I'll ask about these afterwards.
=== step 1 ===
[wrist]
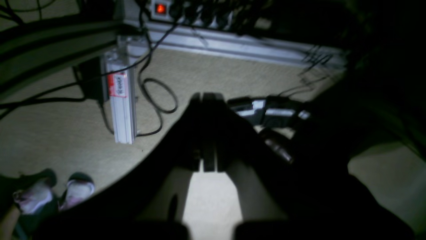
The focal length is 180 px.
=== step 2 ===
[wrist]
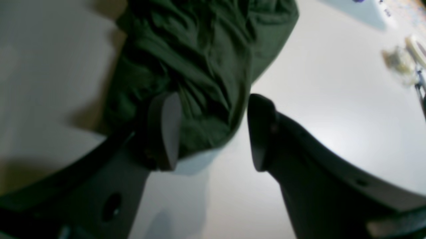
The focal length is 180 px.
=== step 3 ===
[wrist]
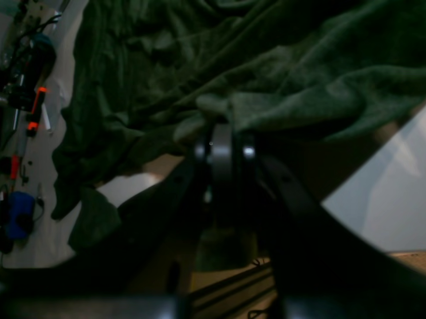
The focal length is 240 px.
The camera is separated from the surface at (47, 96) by 67.1 cm.
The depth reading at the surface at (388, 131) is 13.9 cm.
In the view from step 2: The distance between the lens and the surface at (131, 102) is 16.8 cm.
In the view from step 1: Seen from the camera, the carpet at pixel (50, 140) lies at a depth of 84.0 cm.
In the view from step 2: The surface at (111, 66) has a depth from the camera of 18.2 cm.
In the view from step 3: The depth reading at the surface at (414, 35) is 11.6 cm.
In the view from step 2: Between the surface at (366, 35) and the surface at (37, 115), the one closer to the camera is the surface at (37, 115).
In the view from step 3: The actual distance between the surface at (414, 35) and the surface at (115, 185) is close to 35.2 cm.
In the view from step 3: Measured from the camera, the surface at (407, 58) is 12.0 cm away.
